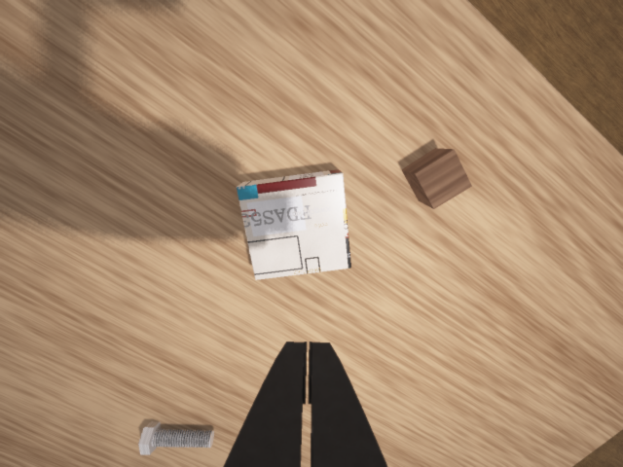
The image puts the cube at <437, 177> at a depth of 21.2 cm.
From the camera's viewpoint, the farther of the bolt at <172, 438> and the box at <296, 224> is the bolt.
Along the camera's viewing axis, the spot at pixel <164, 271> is 26.3 cm out.
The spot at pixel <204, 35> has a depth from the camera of 20.8 cm.
